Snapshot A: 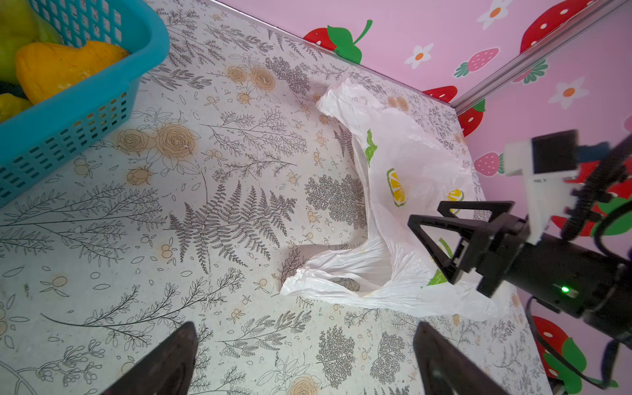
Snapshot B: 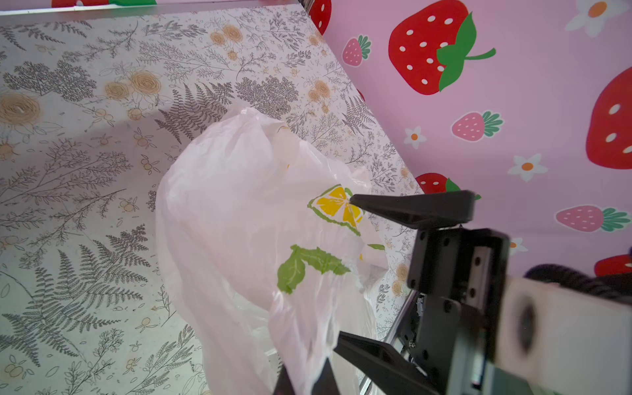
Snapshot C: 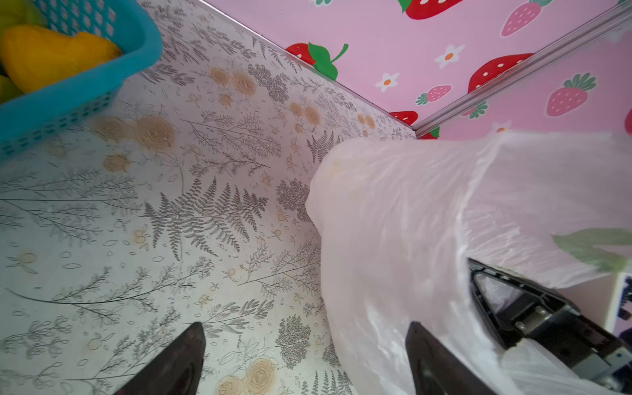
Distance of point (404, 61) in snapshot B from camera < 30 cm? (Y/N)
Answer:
N
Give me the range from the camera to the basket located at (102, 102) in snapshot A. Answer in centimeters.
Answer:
approx. 15.0 cm
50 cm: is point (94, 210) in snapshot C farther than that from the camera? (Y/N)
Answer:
N
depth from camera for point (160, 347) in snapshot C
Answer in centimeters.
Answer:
approx. 22.9 cm
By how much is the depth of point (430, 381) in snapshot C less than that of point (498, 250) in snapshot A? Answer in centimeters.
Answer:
12.9 cm
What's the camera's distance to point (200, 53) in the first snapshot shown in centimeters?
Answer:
approx. 31.3 cm
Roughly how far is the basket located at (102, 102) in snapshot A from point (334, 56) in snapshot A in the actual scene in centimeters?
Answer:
approx. 43.5 cm
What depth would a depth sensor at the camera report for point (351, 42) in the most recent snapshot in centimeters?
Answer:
approx. 49.3 cm
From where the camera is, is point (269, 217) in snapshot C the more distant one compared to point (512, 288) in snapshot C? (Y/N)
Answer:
Y
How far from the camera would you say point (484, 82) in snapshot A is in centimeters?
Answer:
approx. 64.2 cm
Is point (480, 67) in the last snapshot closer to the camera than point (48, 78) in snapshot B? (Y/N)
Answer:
N
